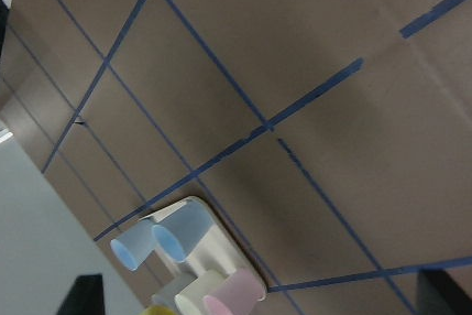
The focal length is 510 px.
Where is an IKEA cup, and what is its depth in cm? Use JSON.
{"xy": [230, 303], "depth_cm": 62.8}
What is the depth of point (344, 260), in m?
0.538
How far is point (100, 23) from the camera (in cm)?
59.2
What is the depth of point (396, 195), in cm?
47.5
